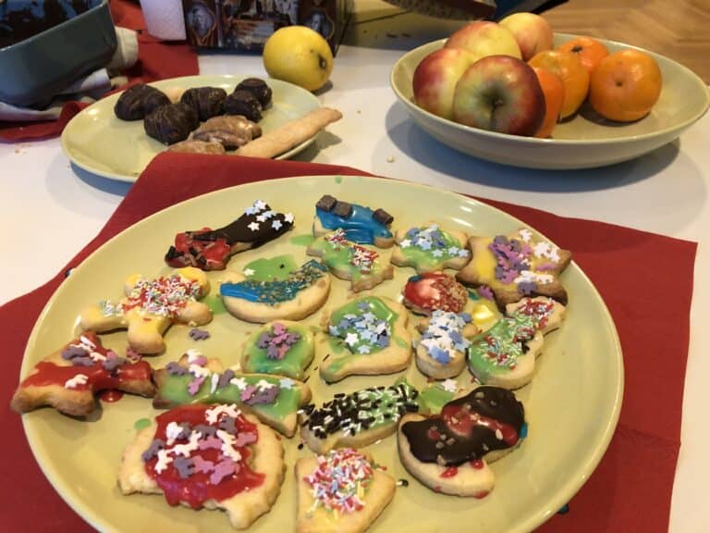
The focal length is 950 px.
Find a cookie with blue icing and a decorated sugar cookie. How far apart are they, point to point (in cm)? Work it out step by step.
Cookie with blue icing: at (276, 293), depth ≈ 52.6 cm
Decorated sugar cookie: at (207, 462), depth ≈ 43.4 cm
Difference across the image ≈ 7.8 cm
Depth difference = 52.6 - 43.4 = 9.2 cm
Straight-line distance = √(difference across the image² + depth difference²) = √(7.8² + 9.2²) = 12.1 cm
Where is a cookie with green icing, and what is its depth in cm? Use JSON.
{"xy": [230, 390], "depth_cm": 47.0}
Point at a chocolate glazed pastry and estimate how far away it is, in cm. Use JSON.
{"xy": [468, 427], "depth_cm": 44.5}
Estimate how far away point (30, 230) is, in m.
0.611
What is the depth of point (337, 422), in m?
0.456
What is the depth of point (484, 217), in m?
0.582
